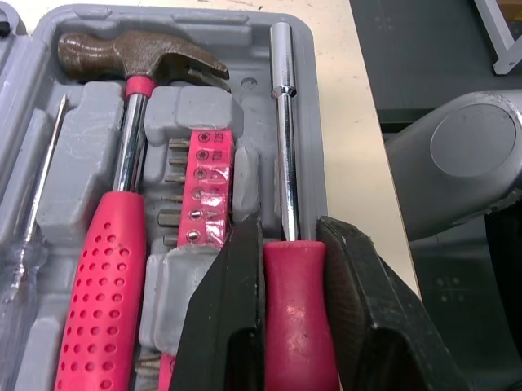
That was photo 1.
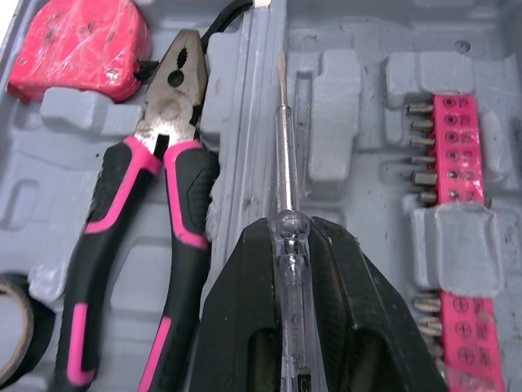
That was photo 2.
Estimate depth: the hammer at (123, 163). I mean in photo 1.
Looks like 4.6 inches.
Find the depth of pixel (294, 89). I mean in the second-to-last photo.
Pixel (294, 89) sits about 4.7 inches away.
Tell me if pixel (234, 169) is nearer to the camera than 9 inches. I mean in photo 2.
yes
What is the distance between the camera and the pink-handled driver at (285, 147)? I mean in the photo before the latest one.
Depth: 4.4 inches.
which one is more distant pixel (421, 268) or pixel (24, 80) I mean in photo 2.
Farther: pixel (24, 80)
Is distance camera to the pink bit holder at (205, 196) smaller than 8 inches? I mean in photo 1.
yes
